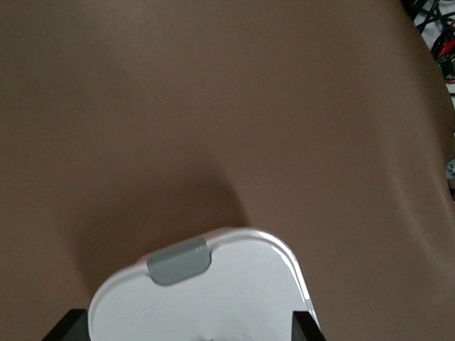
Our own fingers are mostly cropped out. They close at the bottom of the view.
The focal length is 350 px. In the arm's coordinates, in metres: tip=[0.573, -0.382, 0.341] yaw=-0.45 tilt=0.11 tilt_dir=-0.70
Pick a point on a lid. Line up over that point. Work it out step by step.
Lid: pixel (192, 323)
Where the gripper would land: (180, 218)
Error right in the picture ≈ 0.009 m
Error up in the picture ≈ -0.091 m
Picture right, in the arm's axes = (cos(yaw), sin(yaw)) = (cos(-0.45), sin(-0.45)) = (0.900, -0.435)
Picture up, in the arm's axes = (-sin(yaw), cos(yaw)) = (0.435, 0.900)
Move = error right × picture right + error up × picture up = 0.009 × (0.900, -0.435) + (-0.091) × (0.435, 0.900) = (-0.031, -0.086) m
New position = tip + move = (0.573, -0.382) + (-0.031, -0.086) = (0.542, -0.468) m
Length of the move = √((-0.031)² + (-0.086)²) = 0.091 m
Lined up before the move (within 0.02 m)? 0.091 ≥ 0.02, so no
